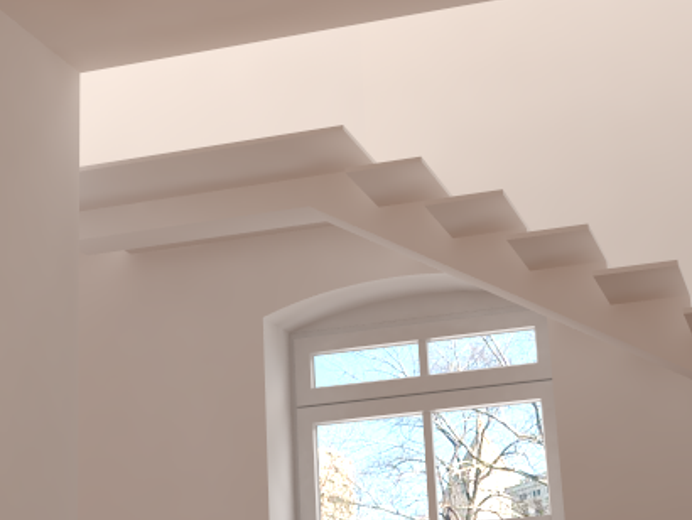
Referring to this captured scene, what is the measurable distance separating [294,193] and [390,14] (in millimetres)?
951

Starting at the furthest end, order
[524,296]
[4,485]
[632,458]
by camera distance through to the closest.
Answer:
[632,458]
[524,296]
[4,485]

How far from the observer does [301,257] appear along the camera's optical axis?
271 inches

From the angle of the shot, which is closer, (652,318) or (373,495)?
(652,318)

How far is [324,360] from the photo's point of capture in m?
8.96

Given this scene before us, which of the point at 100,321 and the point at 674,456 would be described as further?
the point at 100,321

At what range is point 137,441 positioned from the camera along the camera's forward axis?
6.89m

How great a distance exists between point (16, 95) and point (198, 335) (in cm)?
180

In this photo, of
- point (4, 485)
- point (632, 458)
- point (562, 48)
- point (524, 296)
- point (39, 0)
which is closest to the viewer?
point (4, 485)

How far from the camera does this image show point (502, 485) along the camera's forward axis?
8.45 meters

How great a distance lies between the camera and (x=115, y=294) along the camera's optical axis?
712 centimetres

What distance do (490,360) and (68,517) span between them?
3.69 m

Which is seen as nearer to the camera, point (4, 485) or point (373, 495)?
point (4, 485)

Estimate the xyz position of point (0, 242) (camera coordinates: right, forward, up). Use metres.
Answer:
(-1.20, 5.26, 0.06)

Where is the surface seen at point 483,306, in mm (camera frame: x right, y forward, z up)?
(638, 6912, -215)

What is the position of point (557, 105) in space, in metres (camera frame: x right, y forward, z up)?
(0.95, 6.68, 0.69)

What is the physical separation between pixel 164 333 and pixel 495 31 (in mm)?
2073

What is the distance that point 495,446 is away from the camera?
852 cm

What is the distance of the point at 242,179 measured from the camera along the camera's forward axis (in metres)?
6.21

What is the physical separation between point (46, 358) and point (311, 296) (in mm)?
1644

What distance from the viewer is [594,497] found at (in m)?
6.19

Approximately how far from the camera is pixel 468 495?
334 inches

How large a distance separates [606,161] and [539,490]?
98.9 inches
